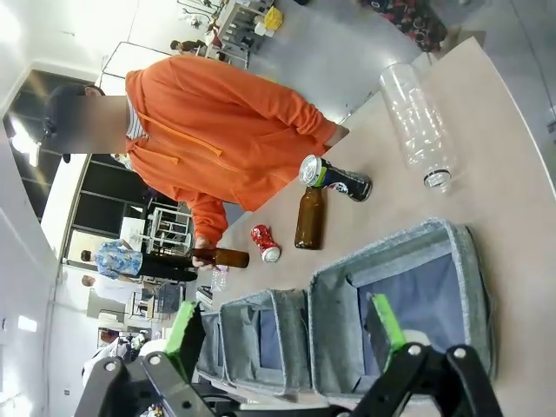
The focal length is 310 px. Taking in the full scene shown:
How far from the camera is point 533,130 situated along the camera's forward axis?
939 mm

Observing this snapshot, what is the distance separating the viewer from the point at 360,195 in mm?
569

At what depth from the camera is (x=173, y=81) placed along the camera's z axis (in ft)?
2.449

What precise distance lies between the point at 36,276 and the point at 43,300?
64.3 centimetres

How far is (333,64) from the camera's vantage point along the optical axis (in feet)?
8.363

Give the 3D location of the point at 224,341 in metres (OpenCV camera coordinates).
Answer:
(-0.144, 0.336, 0.780)

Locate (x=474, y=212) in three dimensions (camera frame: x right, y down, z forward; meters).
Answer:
(0.271, -0.005, 0.372)

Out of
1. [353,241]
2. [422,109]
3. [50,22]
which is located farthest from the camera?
[50,22]

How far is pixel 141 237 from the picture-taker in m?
5.441

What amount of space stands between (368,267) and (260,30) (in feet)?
15.117

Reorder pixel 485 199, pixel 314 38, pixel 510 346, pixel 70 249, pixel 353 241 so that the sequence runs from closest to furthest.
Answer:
1. pixel 510 346
2. pixel 485 199
3. pixel 353 241
4. pixel 314 38
5. pixel 70 249

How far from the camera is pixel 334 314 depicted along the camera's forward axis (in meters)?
0.534

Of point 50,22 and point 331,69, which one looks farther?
point 50,22

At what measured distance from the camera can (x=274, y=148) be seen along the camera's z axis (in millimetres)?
889

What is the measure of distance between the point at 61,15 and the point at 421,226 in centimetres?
614.4

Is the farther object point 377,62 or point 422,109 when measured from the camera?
point 377,62

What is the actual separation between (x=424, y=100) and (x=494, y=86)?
138mm

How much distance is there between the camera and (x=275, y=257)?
82.4 centimetres

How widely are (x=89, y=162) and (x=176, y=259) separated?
9.734 feet

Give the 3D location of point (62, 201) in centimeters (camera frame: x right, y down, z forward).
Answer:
(-418.7, -27.5, 505.0)

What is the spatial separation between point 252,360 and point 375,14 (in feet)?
8.505

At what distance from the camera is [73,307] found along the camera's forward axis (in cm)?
489.9

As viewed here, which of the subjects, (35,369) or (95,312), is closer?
(35,369)
